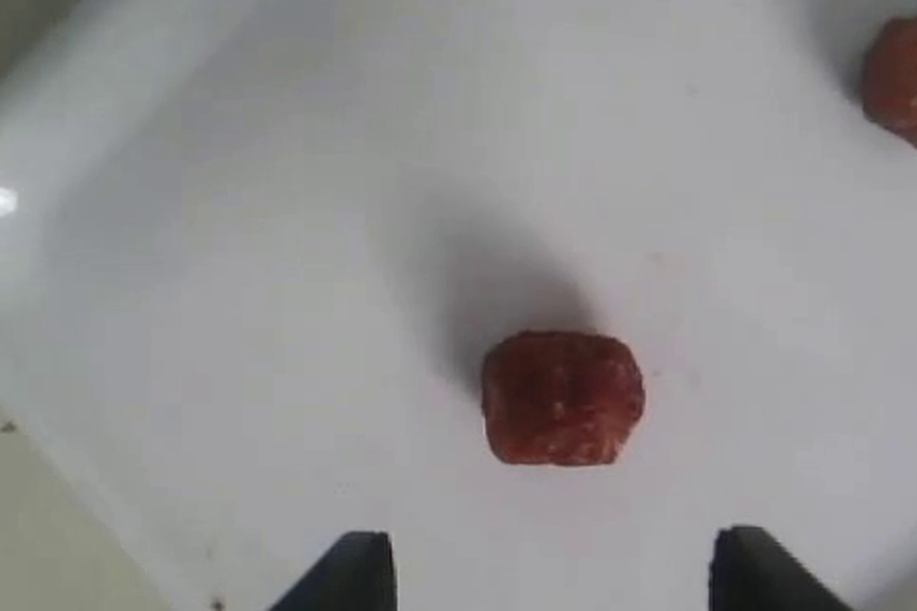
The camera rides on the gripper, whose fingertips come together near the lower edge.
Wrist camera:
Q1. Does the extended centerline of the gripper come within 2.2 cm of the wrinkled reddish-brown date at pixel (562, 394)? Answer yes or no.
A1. yes

